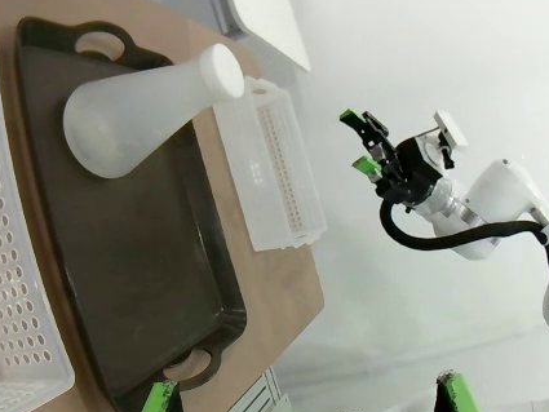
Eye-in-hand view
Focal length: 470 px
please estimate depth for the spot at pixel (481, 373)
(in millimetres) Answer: 1804 mm
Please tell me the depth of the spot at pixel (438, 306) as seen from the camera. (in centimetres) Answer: 178.5 cm
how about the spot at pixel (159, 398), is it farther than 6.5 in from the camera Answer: No
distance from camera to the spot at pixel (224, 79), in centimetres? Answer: 39.1 cm
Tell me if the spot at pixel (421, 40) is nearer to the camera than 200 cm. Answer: Yes
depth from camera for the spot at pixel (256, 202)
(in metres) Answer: 0.751 m
